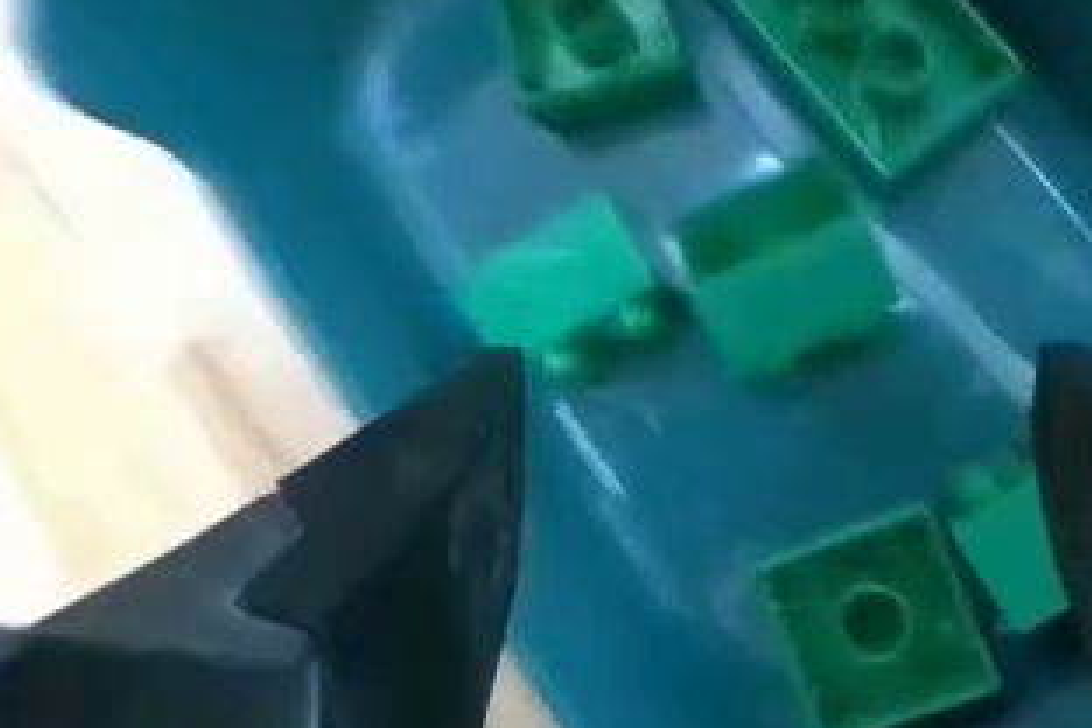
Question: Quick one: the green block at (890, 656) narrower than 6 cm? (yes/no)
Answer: Yes

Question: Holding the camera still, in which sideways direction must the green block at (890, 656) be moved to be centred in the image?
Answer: Left

